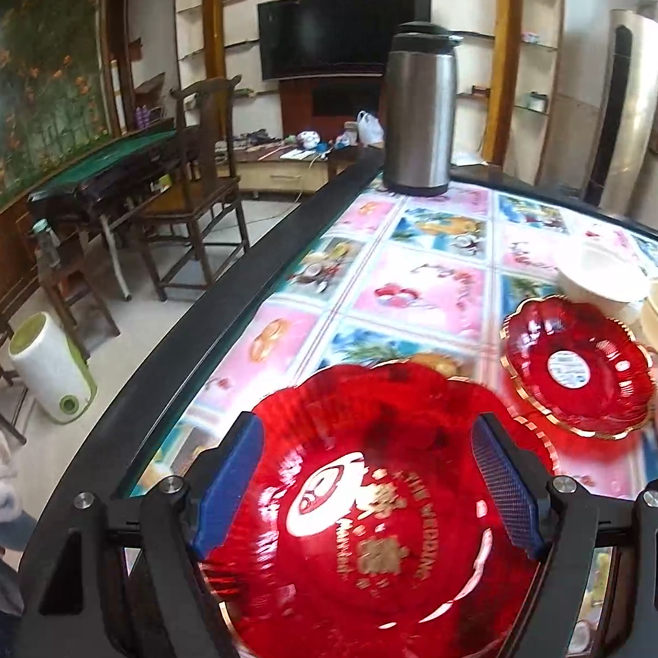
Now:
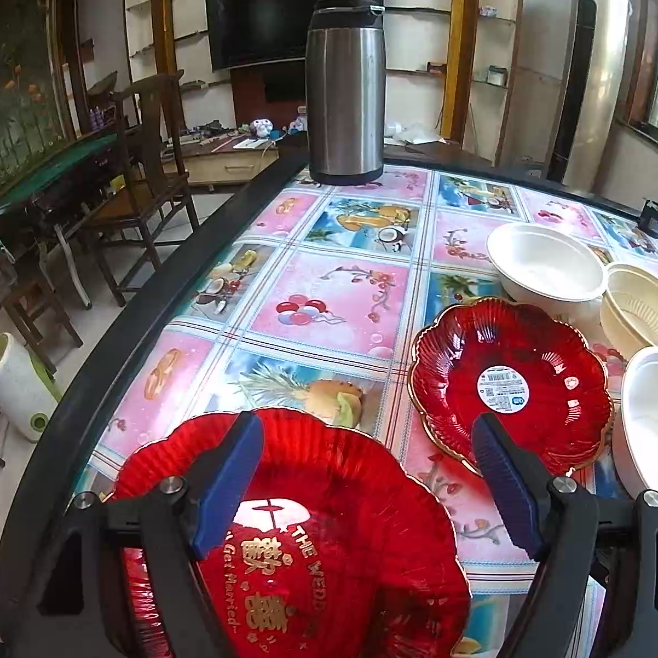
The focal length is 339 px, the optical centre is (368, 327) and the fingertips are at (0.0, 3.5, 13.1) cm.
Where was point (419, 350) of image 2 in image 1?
[507, 331]
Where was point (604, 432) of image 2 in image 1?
[648, 407]
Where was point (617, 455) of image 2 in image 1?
out of view
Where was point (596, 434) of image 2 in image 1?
[643, 408]
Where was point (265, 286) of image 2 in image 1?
[361, 273]
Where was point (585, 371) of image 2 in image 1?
[632, 359]
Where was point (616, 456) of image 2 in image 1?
out of view
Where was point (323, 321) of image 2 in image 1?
[417, 306]
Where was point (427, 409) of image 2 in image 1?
[520, 377]
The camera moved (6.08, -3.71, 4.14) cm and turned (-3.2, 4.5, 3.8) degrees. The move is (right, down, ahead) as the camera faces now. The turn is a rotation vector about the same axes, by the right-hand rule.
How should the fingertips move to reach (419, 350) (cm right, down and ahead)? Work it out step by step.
Match in image 1: (507, 331)
Lens distortion: too large to triangulate
Depth by eye ≈ 24.3 cm
Right of the camera = (x - centre x) × depth / focal length = (419 - 368) × 24.3 / 339 = 3.7 cm
Down from the camera = (y - centre y) × depth / focal length = (350 - 327) × 24.3 / 339 = 1.6 cm
From the fingertips = (right, down, depth) - fingertips = (3.7, 1.6, 24.3) - (0.0, 3.5, 13.1) = (3.7, -1.9, 11.2) cm
Between the fingers? no
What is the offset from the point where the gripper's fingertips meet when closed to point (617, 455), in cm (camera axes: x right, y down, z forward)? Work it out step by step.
Match in image 1: out of view, so can't triangulate
Depth by eye ≈ 18.5 cm
Right of the camera ≈ 18.3 cm
Down from the camera ≈ 9.5 cm
From the fingertips = (right, down, depth) - fingertips = (18.3, 9.5, 18.5) - (0.0, 3.5, 13.1) = (18.3, 6.0, 5.4) cm
Between the fingers? no
